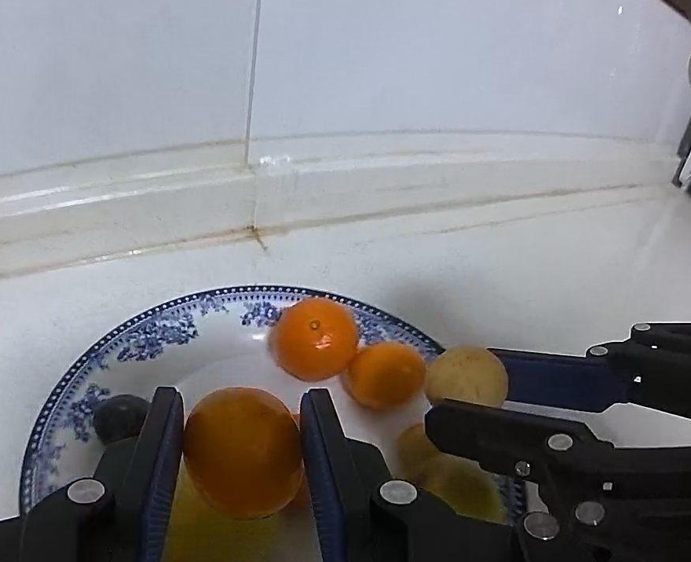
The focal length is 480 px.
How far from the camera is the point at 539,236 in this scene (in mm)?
398

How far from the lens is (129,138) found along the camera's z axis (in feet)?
0.81

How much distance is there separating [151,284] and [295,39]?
0.549 ft

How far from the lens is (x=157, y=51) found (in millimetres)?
221

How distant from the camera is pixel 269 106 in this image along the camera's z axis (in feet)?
0.91

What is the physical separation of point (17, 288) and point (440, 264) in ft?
0.91

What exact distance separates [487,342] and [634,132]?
1.430 feet

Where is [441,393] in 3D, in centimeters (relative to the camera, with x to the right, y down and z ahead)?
(3.3, 3.6, 15.4)

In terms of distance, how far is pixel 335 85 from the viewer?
290 millimetres

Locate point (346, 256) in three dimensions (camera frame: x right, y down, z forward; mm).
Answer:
(1, -16, 320)

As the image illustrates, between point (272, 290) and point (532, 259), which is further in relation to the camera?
point (532, 259)

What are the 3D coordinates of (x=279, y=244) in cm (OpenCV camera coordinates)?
(-4.3, -2.4, 31.6)

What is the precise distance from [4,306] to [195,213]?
13.1 centimetres

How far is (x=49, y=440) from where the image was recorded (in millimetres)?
165

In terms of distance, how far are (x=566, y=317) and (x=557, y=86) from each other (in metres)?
0.22

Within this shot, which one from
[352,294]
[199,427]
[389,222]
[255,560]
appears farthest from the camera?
[389,222]

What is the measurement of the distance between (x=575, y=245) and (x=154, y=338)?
1.182ft

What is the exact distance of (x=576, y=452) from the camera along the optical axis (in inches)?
4.30

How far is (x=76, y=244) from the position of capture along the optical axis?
0.25m

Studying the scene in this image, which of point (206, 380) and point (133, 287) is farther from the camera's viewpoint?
point (133, 287)

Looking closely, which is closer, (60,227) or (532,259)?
(60,227)

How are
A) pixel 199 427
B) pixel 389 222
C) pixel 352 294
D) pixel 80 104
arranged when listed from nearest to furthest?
pixel 199 427 < pixel 80 104 < pixel 352 294 < pixel 389 222

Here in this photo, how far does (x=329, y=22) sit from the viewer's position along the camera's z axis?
0.26m
